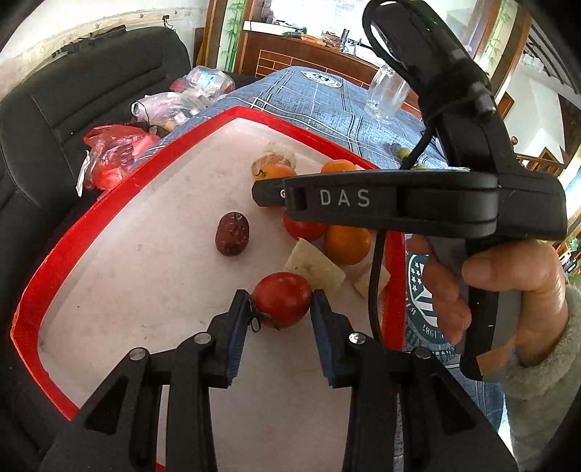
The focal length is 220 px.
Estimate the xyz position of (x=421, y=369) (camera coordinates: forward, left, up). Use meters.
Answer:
(0.054, -0.048, -0.044)

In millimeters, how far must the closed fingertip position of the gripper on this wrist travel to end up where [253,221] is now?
61

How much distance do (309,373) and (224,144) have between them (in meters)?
0.210

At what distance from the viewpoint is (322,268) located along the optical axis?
0.127m

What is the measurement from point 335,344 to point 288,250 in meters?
0.090

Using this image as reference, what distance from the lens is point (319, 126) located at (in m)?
0.301

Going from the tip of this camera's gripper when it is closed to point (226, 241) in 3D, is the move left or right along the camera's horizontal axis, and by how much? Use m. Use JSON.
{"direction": "left", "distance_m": 0.031}

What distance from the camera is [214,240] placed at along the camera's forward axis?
0.478 feet

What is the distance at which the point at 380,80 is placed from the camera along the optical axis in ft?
1.108

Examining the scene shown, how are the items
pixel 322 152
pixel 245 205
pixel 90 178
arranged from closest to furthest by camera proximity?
pixel 245 205
pixel 322 152
pixel 90 178

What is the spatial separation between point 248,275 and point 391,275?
0.106 meters

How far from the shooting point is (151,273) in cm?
11.8

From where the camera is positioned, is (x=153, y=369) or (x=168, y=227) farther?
(x=168, y=227)

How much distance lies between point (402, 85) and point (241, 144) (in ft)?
1.359

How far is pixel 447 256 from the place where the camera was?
0.281 ft

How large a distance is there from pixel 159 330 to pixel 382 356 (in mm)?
109

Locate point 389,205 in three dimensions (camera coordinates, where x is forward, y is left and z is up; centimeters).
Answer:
(5.8, -3.2, 0.9)

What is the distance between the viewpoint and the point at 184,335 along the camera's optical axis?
10.5 cm

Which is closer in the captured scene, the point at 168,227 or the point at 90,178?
the point at 168,227

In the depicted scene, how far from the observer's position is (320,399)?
0.337 feet

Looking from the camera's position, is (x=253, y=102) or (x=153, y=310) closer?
(x=153, y=310)

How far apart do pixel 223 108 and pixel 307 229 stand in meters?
0.211

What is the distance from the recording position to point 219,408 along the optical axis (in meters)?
0.088

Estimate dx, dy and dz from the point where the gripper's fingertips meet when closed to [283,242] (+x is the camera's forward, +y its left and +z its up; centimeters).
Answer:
(3.0, -0.3, 3.2)

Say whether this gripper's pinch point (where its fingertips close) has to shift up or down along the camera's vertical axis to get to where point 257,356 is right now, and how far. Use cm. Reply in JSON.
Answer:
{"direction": "down", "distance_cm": 3.0}

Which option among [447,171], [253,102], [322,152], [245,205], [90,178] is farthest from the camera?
[90,178]

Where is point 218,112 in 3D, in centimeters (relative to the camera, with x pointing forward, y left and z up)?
(24.2, 7.7, 15.7)
